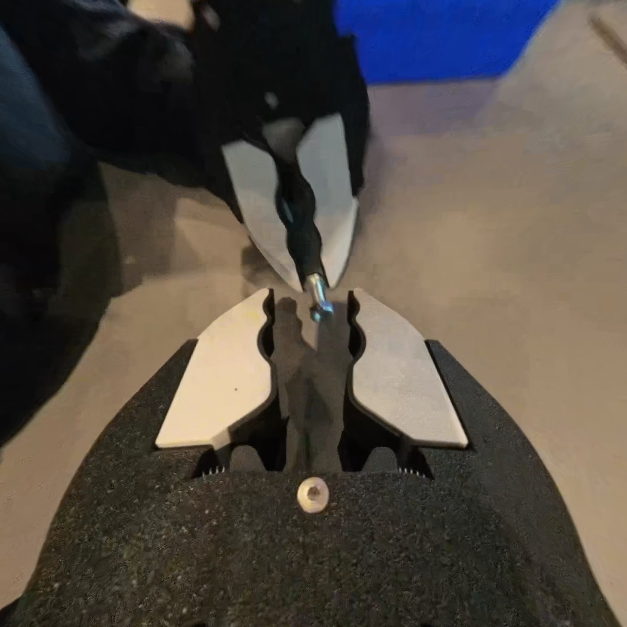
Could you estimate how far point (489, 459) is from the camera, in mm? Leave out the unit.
57
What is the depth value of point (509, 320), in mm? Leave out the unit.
183
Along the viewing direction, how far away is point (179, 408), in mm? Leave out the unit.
68
